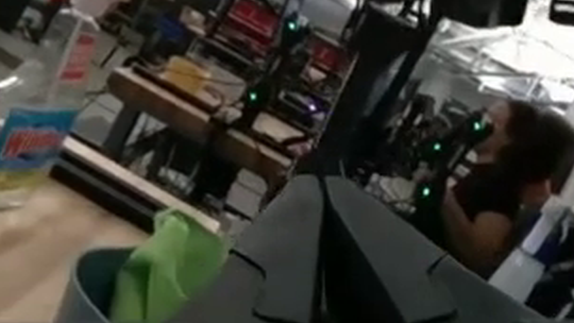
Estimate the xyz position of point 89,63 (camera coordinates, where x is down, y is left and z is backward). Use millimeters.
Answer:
(-101, 202, -613)

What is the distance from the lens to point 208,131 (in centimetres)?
179.7

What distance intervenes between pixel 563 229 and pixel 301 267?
60.4cm

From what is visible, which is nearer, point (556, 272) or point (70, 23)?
point (70, 23)

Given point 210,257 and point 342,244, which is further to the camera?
point 210,257

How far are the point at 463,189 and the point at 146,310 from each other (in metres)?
1.78

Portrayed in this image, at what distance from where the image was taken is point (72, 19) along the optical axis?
1.894ft

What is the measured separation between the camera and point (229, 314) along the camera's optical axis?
6.2cm

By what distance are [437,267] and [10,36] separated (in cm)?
586.0

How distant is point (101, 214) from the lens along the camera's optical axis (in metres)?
0.74

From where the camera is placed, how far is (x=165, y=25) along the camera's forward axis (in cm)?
555.5

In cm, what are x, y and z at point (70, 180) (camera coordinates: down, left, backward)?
(2.3, 27.4, -77.1)

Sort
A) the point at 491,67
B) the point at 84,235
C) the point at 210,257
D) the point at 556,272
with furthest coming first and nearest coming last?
the point at 491,67, the point at 556,272, the point at 84,235, the point at 210,257

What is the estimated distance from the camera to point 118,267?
0.38m

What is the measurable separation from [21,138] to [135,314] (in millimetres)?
297

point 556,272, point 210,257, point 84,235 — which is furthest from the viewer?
point 556,272

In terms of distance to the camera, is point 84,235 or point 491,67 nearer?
point 84,235

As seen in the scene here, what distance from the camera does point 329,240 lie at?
0.09 metres

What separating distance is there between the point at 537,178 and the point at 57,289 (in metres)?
1.76

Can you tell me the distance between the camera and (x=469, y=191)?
6.607 ft

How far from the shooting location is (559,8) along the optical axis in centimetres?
48.1

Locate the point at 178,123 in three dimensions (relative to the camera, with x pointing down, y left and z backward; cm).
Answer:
(-11.4, 32.2, -179.9)

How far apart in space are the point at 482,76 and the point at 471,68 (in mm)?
114
